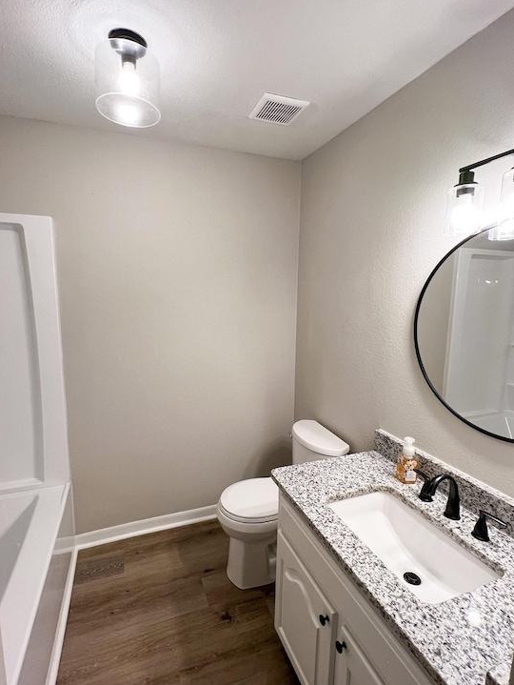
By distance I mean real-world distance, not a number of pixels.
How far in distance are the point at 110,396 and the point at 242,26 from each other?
1881mm

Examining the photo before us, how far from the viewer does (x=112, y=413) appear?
6.79ft

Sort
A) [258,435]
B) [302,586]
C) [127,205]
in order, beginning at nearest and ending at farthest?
1. [302,586]
2. [127,205]
3. [258,435]

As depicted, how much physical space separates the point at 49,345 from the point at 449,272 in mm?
1998

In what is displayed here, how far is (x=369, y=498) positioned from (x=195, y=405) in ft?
4.13

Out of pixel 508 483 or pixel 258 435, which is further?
pixel 258 435

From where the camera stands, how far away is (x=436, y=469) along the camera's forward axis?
1.40m

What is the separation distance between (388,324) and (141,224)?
149cm

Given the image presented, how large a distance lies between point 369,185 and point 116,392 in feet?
6.01

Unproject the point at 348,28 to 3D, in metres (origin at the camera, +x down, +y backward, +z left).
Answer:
(-1.08, -1.18, -0.31)

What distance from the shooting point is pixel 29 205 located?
1770 millimetres

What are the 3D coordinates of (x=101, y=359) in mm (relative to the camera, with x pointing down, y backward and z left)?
(104, -2006, 940)

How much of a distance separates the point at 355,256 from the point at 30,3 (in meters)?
1.60

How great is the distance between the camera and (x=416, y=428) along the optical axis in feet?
4.94

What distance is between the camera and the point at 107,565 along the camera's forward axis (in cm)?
198

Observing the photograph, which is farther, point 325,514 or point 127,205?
point 127,205

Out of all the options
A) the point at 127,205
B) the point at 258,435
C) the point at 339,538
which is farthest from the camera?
the point at 258,435

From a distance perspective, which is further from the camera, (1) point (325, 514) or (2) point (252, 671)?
(2) point (252, 671)

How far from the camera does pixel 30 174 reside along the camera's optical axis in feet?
5.75

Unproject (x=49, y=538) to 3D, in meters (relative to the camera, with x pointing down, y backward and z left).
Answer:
(0.90, -1.51, 0.95)

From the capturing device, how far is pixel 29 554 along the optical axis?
1.42m

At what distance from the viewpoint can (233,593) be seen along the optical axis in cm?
182

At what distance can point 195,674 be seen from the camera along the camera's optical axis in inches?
56.5
